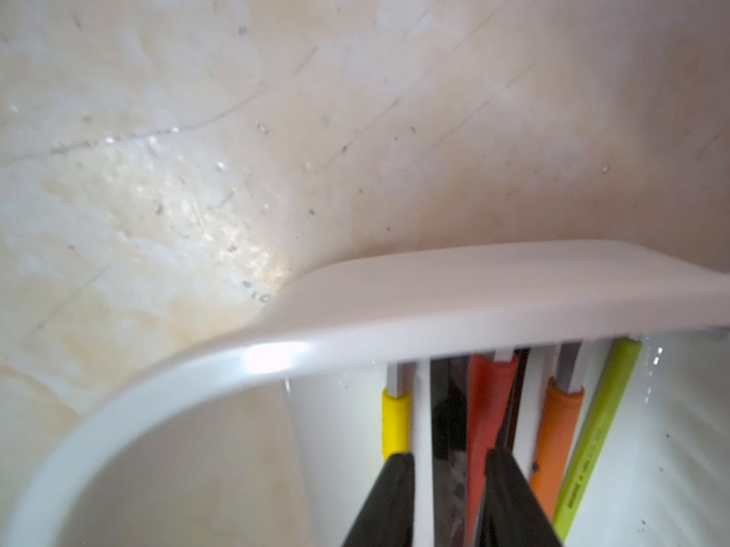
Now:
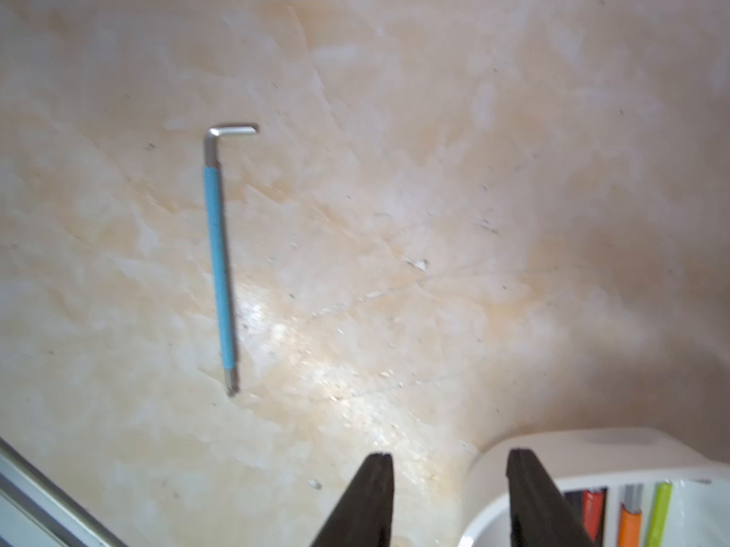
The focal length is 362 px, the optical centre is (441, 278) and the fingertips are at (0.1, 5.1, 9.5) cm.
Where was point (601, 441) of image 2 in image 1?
[522, 258]
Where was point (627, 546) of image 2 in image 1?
[555, 441]
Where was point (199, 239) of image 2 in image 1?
out of view
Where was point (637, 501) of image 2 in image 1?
[577, 373]
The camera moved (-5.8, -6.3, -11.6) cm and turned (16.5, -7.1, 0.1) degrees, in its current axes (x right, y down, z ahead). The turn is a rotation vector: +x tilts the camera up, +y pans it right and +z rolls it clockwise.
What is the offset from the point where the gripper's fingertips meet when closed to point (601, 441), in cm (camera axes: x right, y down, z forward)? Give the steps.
Match in image 1: (522, 258)
Lens distortion: small, but non-square pixels can throw off triangulation
Estimated depth ≈ 19.8 cm
Right of the camera ≈ 8.8 cm
Down from the camera ≈ 8.4 cm
From the fingertips = (right, down, depth) − fingertips = (8.8, 8.4, 19.8) − (0.1, 5.1, 9.5) = (8.7, 3.3, 10.3) cm
Between the fingers? no
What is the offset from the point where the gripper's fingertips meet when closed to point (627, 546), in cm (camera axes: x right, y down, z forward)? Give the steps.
Match in image 1: (555, 441)
Lens distortion: small, but non-square pixels can throw off triangulation
Estimated depth ≈ 21.6 cm
Right of the camera ≈ 11.2 cm
Down from the camera ≈ 15.0 cm
From the fingertips = (right, down, depth) − fingertips = (11.2, 15.0, 21.6) − (0.1, 5.1, 9.5) = (11.1, 9.9, 12.1) cm
Between the fingers? no
